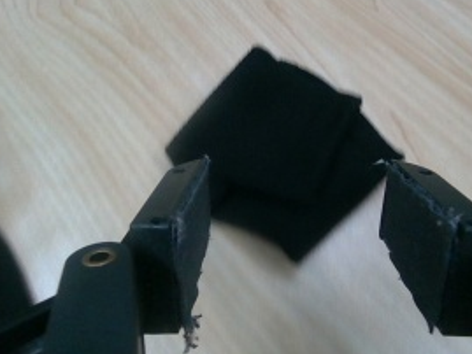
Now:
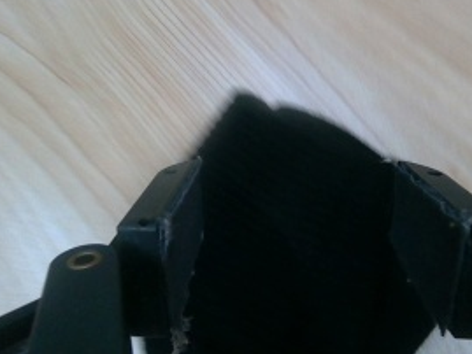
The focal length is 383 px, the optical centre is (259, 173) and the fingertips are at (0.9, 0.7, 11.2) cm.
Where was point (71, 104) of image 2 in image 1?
[139, 59]
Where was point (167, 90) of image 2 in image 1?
[204, 53]
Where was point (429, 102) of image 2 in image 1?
[380, 73]
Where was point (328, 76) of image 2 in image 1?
[315, 53]
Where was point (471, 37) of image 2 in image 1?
[411, 37]
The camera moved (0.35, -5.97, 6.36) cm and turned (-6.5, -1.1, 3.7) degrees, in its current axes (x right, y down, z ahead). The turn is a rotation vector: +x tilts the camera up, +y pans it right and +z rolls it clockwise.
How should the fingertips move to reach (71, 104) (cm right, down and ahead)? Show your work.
In image 1: (139, 59)
Lens distortion: small
Corrected for the turn = (139, 59) rotated by (6.5, 1.1, -3.7) degrees = (134, 19)
Parallax in y = 19 - 104 = -85 px
Pixels from centre = 19 - 173 = -154 px
Depth = (focal length * move down - pixels from centre * move ahead) / parallax = (383 * (-5.97) - (-154) * 6.36) / (-85) = (-2286.51 - (-979.44)) / (-85) = -1307.07 / (-85) = 15.4 cm
Right of the camera = (x - centre x) * depth / focal length = (71 - 259) * 15.4 / 383 = -7.6 cm
Down from the camera = (y - centre y) * depth / focal length = (104 - 173) * 15.4 / 383 = -2.8 cm
Offset = (right, down, depth) - fingertips = (-7.6, -2.8, 15.4) - (0.9, 0.7, 11.2) = (-8.5, -3.5, 4.2) cm
Would closing now pinch that exact spot? no
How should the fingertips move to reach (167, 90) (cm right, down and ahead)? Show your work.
In image 1: (204, 53)
Lens distortion: small
Corrected for the turn = (204, 53) rotated by (6.5, 1.1, -3.7) degrees = (200, 8)
Parallax in y = 8 - 90 = -82 px
Pixels from centre = 8 - 173 = -165 px
Depth = (focal length * move down - pixels from centre * move ahead) / parallax = (383 * (-5.97) - (-165) * 6.36) / (-82) = (-2286.51 - (-1049.4)) / (-82) = -1237.11 / (-82) = 15.1 cm
Right of the camera = (x - centre x) * depth / focal length = (167 - 259) * 15.1 / 383 = -3.6 cm
Down from the camera = (y - centre y) * depth / focal length = (90 - 173) * 15.1 / 383 = -3.3 cm
Offset = (right, down, depth) - fingertips = (-3.6, -3.3, 15.1) - (0.9, 0.7, 11.2) = (-4.5, -4.0, 3.9) cm
Would closing now pinch that exact spot? no
